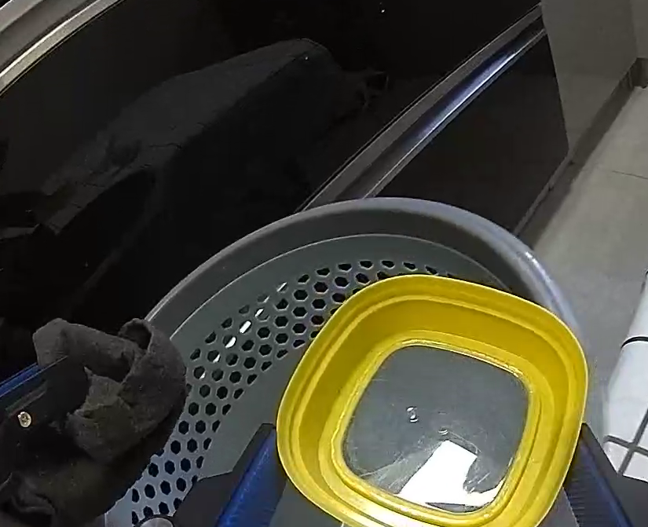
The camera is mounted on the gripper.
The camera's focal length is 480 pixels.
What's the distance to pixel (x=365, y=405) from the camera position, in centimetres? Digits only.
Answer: 12.6
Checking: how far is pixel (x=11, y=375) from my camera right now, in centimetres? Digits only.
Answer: 29.8
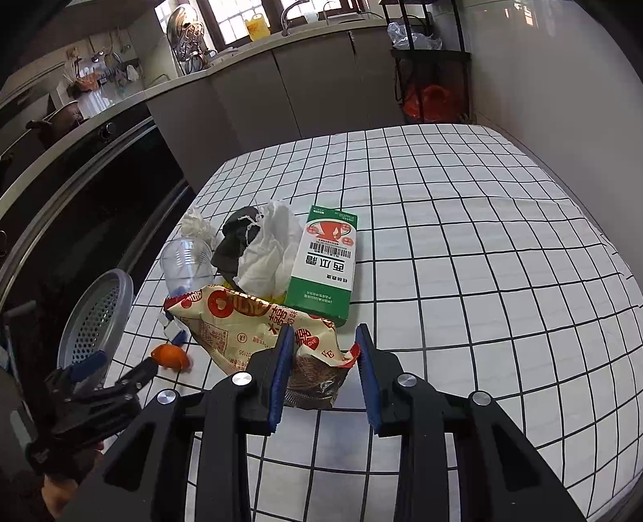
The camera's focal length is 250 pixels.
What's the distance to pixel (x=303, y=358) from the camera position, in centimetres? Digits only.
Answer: 10.5
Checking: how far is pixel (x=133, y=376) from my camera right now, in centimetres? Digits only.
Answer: 14.0
